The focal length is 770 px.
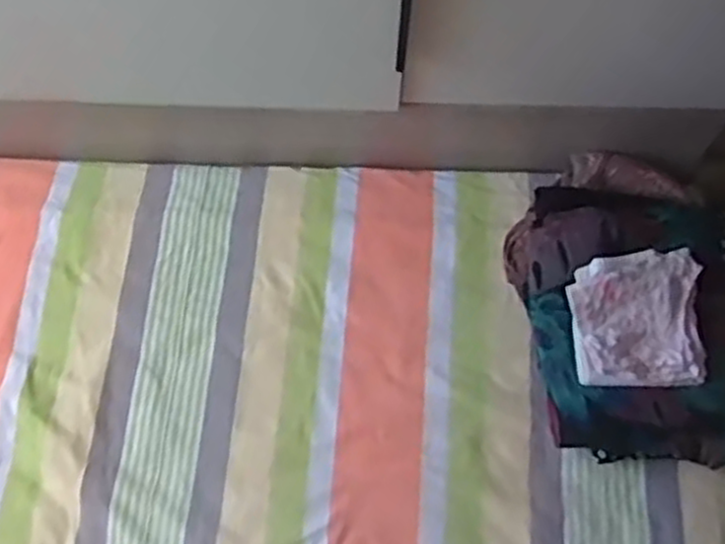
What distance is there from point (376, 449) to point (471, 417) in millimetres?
132

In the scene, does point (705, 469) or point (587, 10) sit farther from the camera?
point (705, 469)

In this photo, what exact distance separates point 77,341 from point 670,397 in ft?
2.560

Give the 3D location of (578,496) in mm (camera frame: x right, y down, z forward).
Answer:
(270, 282, 987)

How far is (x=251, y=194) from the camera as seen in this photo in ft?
3.802

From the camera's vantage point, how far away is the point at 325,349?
3.490ft

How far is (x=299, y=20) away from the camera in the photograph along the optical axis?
0.968 m

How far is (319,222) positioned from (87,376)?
392 millimetres

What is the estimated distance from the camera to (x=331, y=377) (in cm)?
104.8

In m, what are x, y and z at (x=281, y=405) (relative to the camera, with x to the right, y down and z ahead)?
(-0.109, 0.180, 1.032)

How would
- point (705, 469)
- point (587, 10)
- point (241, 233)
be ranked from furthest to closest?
point (241, 233) > point (705, 469) > point (587, 10)

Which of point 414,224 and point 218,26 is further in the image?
point 414,224

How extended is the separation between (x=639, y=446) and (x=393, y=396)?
0.311m

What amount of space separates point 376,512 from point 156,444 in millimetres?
300

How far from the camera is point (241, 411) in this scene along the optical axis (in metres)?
1.023

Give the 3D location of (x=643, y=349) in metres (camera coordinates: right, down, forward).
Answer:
(0.349, 0.098, 0.991)

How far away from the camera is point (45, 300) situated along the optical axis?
3.503 ft

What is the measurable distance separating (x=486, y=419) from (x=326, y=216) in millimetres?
364

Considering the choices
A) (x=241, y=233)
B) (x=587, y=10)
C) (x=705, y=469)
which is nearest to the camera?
(x=587, y=10)

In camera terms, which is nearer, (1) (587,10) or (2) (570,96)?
(1) (587,10)

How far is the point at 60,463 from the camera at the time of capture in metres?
0.979

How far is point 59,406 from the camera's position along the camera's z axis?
1007 millimetres

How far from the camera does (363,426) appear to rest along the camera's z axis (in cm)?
102.2
